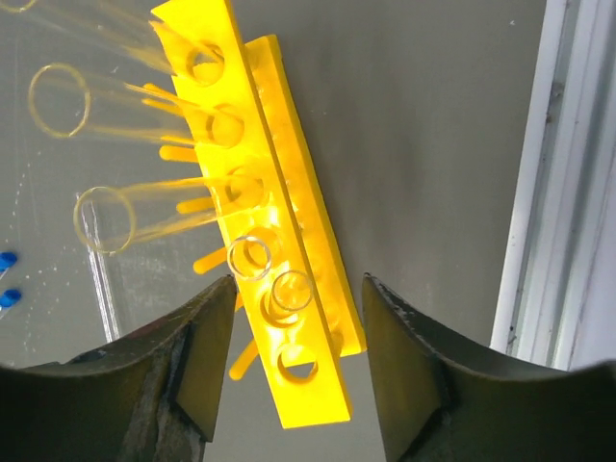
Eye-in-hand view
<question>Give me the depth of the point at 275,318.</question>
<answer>Approx. 7.7 in.</answer>
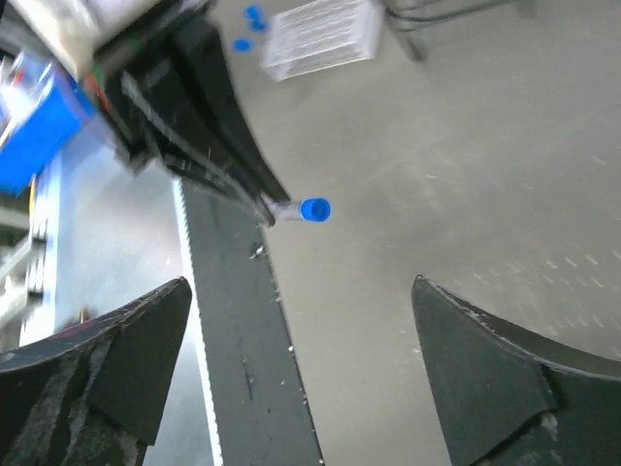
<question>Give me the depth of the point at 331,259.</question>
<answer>Approx. 15.0 in.</answer>
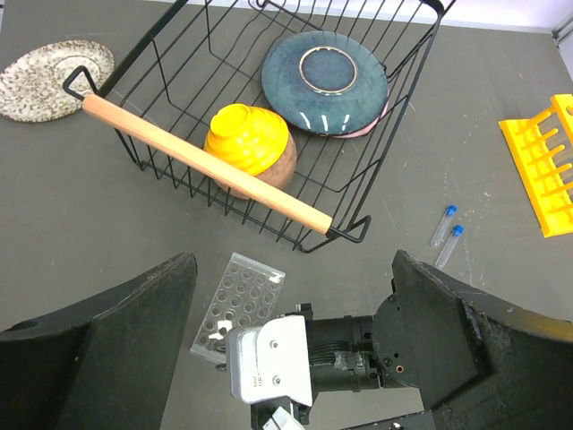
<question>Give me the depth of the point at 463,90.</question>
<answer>Approx. 27.3 in.</answer>
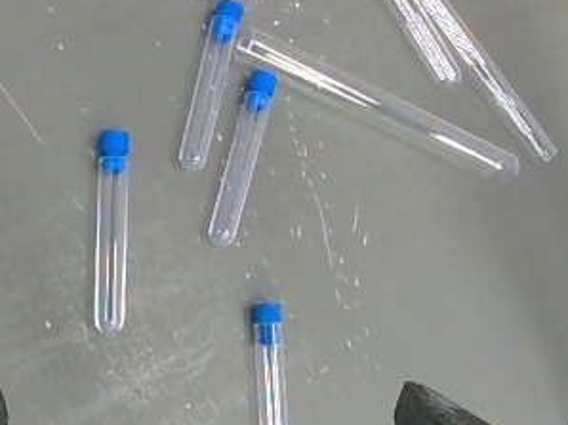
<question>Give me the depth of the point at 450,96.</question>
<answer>Approx. 17.5 in.</answer>
